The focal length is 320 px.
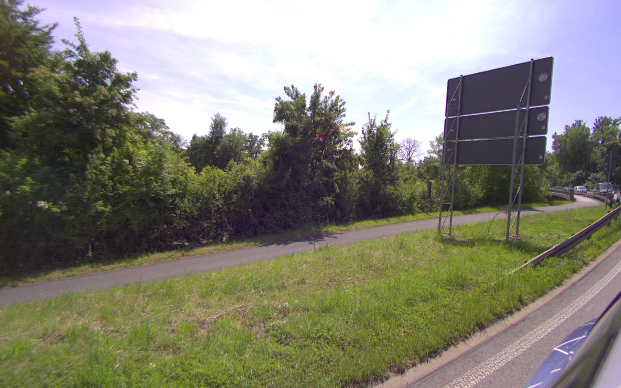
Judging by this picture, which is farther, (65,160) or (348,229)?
(348,229)

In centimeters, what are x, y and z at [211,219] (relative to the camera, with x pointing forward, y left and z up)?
(1197, 353, -103)

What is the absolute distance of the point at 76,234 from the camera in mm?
9774

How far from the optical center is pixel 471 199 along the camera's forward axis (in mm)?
22522

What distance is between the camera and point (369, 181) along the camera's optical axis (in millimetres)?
16958

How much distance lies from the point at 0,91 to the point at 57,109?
874 cm

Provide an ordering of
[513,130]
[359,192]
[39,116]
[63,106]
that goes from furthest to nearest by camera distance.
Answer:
[359,192], [39,116], [63,106], [513,130]

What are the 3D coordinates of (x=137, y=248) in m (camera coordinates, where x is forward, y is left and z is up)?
(10.46, 5.51, -1.82)

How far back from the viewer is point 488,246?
7.62m

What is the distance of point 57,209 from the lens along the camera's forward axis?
8832 millimetres

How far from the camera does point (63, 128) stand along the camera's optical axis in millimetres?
11112

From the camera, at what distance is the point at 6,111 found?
16331 millimetres

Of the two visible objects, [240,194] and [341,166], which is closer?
[240,194]

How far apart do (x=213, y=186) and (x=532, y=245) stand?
10267 mm

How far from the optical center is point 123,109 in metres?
12.4

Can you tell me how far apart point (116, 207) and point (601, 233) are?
626 inches

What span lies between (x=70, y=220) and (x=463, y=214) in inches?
732

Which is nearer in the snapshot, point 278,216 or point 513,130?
point 513,130

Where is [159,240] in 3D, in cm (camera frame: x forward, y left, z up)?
(1138, 519, -171)

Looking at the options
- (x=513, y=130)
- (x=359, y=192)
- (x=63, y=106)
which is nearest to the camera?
(x=513, y=130)

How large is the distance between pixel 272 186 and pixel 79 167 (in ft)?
22.4

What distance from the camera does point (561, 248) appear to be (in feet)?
22.1

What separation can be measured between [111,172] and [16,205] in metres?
2.68
